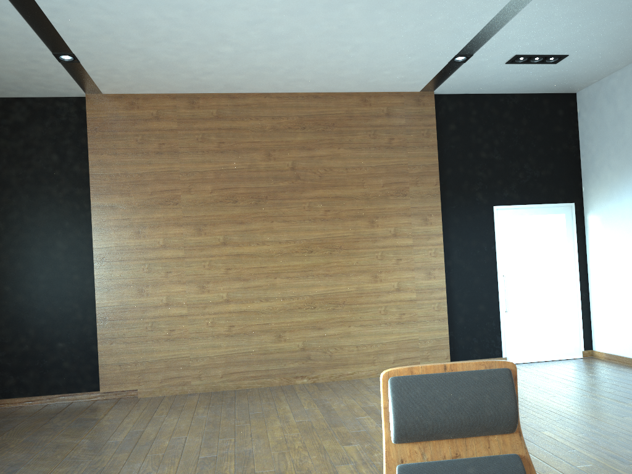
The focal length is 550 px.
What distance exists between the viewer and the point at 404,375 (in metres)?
1.53

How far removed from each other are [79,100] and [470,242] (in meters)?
5.33

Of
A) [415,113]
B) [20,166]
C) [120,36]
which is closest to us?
[120,36]

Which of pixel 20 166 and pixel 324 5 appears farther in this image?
pixel 20 166

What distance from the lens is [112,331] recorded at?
6608 mm

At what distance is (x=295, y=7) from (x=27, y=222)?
4155 mm

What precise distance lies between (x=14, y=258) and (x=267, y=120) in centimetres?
351

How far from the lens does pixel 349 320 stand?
704cm

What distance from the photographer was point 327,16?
4.96 metres

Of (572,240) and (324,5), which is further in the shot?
(572,240)

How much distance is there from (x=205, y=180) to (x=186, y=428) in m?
3.08

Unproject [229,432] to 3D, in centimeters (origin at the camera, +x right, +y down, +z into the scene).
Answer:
(-78, 154, 494)

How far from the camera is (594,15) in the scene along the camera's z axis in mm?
5259

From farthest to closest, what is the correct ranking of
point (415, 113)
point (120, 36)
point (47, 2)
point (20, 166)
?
point (415, 113) → point (20, 166) → point (120, 36) → point (47, 2)

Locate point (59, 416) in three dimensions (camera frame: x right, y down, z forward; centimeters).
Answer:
(-277, 166, 591)

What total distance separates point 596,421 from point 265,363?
3.75 metres

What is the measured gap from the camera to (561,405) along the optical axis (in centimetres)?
520

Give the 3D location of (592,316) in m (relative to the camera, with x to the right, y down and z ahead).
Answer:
(3.85, 0.76, 7.60)

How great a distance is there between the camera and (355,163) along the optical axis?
7.10 m

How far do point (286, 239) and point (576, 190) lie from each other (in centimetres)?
415

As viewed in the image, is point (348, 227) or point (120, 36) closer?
point (120, 36)

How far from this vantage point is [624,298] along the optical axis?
274 inches

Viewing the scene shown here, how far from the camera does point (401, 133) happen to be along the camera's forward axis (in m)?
7.20
